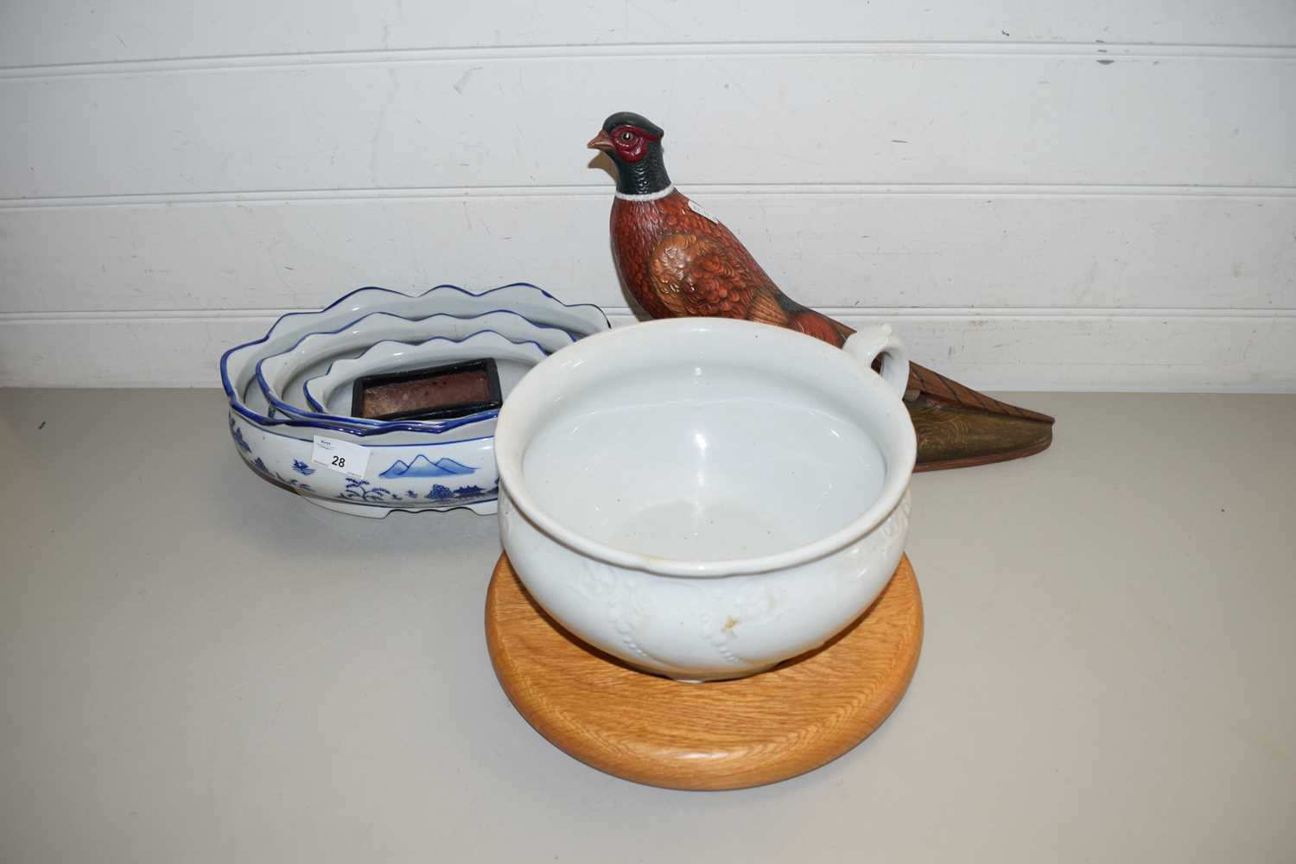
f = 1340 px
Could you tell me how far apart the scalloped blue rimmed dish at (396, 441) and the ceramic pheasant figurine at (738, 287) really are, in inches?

That's roughly 9.4in.

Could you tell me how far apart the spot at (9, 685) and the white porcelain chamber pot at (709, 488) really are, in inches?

That's roughly 17.2in.

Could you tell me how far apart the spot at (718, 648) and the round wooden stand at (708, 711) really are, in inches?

That's roughly 2.9in.

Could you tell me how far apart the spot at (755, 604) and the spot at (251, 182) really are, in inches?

That's roughly 20.9in.

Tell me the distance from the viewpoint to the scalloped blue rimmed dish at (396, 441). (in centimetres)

Around 83.4cm.

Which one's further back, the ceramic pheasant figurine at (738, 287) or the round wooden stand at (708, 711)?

My answer is the ceramic pheasant figurine.

